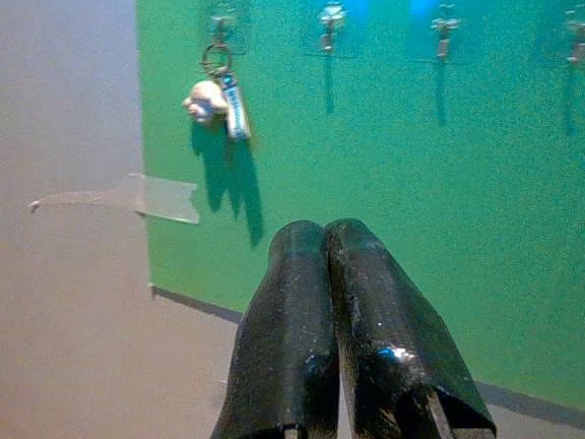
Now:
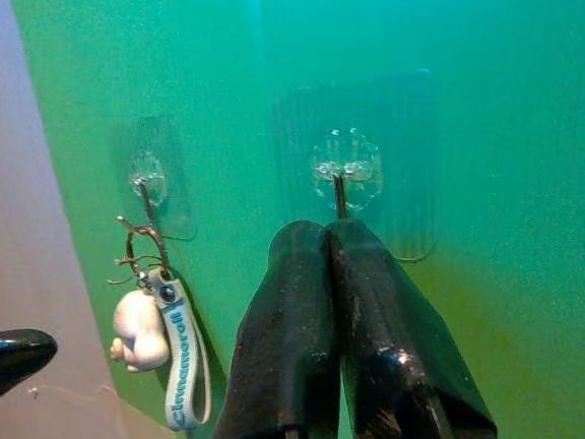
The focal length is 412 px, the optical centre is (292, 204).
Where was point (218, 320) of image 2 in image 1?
[252, 96]
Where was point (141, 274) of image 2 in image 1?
[211, 71]
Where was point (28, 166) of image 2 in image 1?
[107, 13]
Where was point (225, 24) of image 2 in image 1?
out of view
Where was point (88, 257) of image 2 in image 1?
[154, 73]
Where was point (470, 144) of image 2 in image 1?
[379, 9]
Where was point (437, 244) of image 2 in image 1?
[363, 47]
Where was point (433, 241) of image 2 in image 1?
[362, 45]
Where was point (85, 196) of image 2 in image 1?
[165, 32]
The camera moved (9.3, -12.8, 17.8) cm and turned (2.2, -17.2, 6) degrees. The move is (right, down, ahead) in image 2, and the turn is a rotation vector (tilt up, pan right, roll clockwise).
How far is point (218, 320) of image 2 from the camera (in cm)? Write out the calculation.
Match in image 1: (252, 96)
Lens distortion: small
Without the rotation = (252, 96) rotated by (-2.2, 17.2, -6) degrees = (366, 110)
Parallax in y = 110 - 320 = -210 px
Pixels from centre = 110 - 204 = -94 px
Depth = (focal length * move down - pixels from centre * move ahead) / parallax = (412 * (-12.8) - (-94) * 17.8) / (-210) = (-5273.6 - (-1673.2)) / (-210) = -3600.4 / (-210) = 17.1 cm
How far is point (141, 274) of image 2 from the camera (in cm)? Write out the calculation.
Match in image 1: (211, 71)
Lens distortion: small
Without the rotation = (211, 71) rotated by (-2.2, 17.2, -6) degrees = (324, 93)
Parallax in x = 324 - 141 = 183 px
Pixels from centre = 324 - 292 = 32 px
Depth = (focal length * move right - pixels from centre * move ahead) / parallax = (412 * 9.3 - 32 * 17.8) / 183 = (3831.6 - 569.6) / 183 = 3262 / 183 = 17.8 cm
